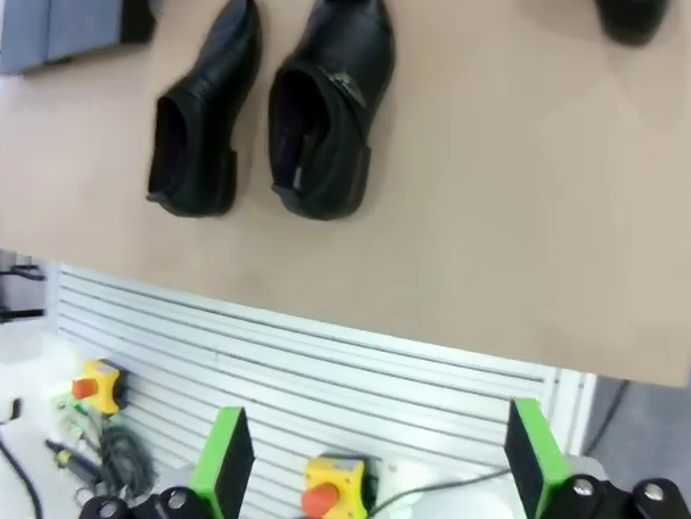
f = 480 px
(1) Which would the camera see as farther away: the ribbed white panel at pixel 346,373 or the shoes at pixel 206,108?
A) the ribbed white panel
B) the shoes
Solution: A
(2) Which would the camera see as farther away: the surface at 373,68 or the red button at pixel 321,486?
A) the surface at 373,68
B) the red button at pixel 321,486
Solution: B
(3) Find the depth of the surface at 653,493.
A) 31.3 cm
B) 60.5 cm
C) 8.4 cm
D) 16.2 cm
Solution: C
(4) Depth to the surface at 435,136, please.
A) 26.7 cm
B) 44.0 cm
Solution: B
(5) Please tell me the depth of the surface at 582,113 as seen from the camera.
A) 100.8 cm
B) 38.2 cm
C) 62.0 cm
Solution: B
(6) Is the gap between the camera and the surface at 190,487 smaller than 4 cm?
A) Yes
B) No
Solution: B
